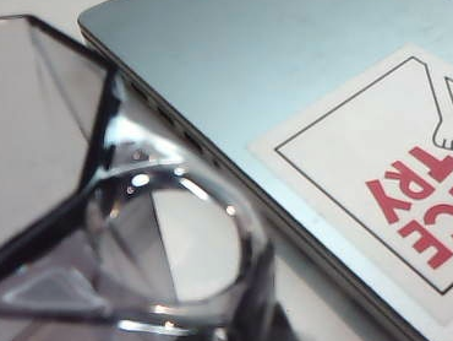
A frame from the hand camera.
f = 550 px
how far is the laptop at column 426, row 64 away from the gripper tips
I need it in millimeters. 161
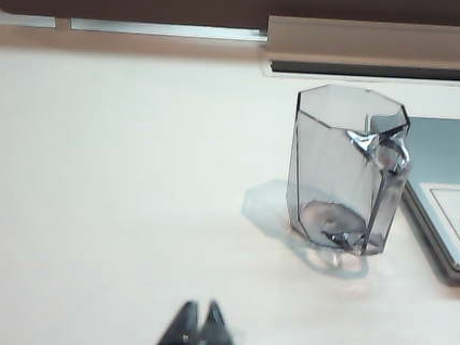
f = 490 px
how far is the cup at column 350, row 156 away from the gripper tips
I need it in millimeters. 229
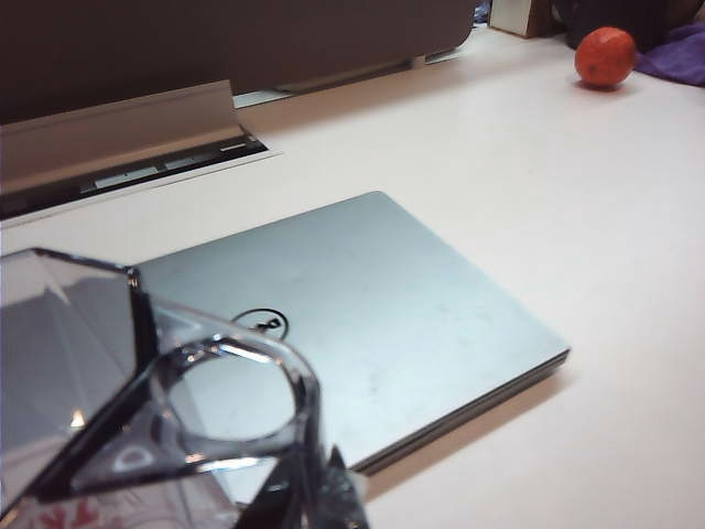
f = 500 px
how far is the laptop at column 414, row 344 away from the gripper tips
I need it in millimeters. 217
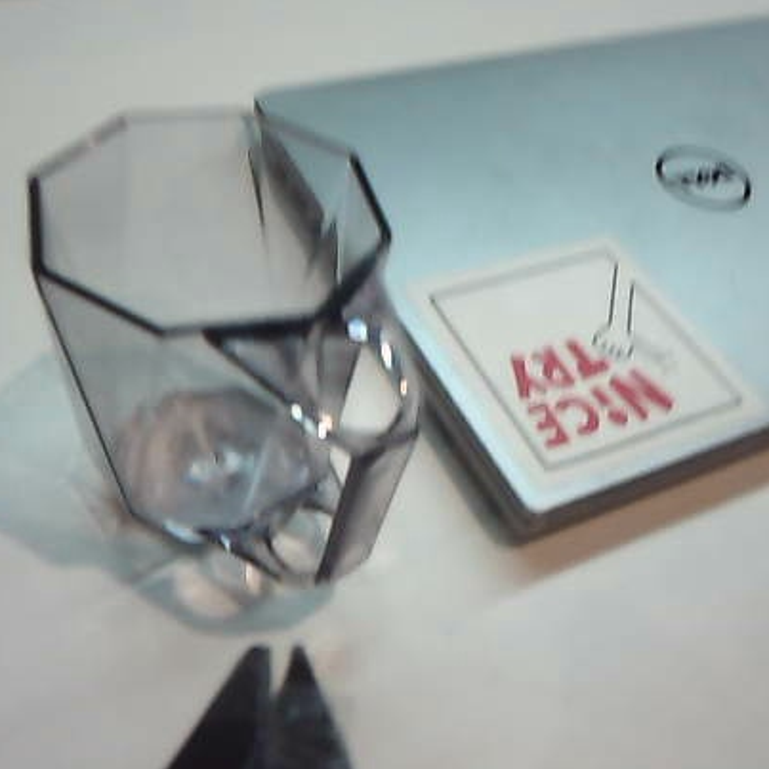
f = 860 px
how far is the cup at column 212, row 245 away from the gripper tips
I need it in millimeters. 155
